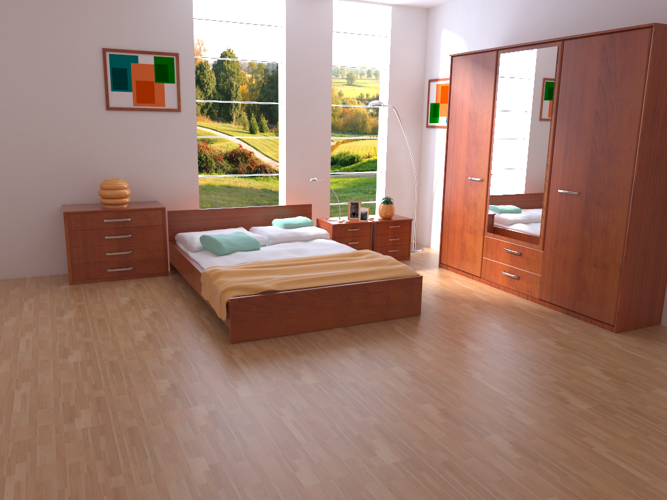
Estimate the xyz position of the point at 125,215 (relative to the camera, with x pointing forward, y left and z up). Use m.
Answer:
(4.92, 1.77, 0.30)

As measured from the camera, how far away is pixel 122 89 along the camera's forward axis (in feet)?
16.7

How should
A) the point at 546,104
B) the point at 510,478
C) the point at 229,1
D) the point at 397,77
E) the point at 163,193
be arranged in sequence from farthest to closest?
the point at 229,1 → the point at 397,77 → the point at 163,193 → the point at 546,104 → the point at 510,478

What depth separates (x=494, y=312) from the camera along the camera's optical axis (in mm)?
4327

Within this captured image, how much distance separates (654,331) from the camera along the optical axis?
3970 mm

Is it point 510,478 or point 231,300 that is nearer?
point 510,478

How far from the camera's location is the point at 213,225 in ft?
17.8

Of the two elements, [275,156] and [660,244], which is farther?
[275,156]

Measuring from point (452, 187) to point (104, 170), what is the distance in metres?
3.16

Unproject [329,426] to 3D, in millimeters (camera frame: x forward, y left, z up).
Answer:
(2658, 19, -811)

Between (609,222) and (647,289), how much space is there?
0.55 metres

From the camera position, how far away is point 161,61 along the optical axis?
204 inches

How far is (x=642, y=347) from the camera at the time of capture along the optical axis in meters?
3.68

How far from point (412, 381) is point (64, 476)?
5.67 feet

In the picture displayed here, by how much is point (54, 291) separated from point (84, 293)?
0.25 meters

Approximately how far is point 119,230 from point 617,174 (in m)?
3.87

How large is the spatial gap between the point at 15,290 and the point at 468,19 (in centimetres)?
480

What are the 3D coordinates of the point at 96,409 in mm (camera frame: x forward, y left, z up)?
(2769, 1138, -766)

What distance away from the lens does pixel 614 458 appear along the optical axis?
2.44m

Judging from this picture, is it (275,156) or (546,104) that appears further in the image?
(275,156)

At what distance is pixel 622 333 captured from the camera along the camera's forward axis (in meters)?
3.94

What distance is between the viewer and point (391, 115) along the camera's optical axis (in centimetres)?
632

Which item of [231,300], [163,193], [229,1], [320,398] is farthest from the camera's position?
[229,1]
